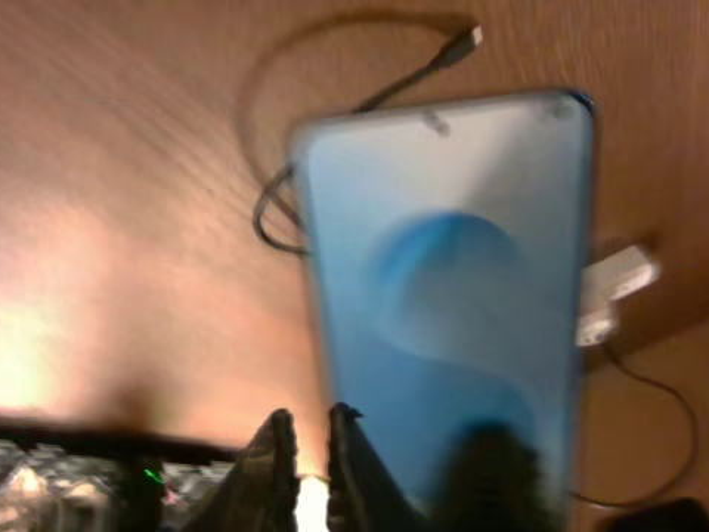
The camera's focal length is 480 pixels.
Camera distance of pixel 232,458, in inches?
25.7 inches
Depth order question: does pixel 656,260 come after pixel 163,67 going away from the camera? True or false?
True
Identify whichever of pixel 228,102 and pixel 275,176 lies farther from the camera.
Pixel 275,176
